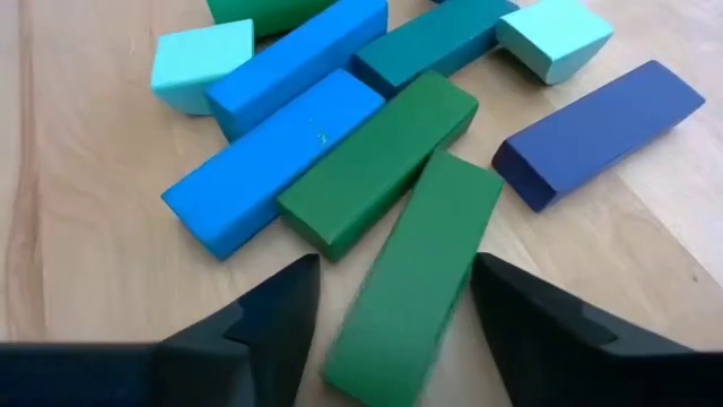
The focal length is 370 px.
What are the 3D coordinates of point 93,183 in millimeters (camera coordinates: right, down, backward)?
(-86, -7, -115)

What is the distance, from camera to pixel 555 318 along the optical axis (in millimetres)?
68

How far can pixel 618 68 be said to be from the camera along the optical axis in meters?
0.15

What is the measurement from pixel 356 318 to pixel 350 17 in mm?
94

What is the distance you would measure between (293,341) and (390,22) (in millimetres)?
135

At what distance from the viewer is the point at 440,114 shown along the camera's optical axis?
114 mm

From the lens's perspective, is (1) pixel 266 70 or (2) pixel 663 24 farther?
(2) pixel 663 24

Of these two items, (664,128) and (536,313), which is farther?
(664,128)

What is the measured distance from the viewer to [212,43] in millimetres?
119

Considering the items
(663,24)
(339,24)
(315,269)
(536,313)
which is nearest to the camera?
(536,313)

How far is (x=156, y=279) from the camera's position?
4.01 inches

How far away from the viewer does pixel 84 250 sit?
10.5cm

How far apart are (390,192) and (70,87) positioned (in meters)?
0.12

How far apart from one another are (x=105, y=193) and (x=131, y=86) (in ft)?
0.15

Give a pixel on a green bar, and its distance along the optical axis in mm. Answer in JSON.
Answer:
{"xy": [418, 271], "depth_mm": 93}

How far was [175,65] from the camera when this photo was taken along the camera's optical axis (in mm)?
115

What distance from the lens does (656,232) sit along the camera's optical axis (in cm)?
11.5

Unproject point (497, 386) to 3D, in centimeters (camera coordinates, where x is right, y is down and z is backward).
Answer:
(3.4, 4.6, -9.3)
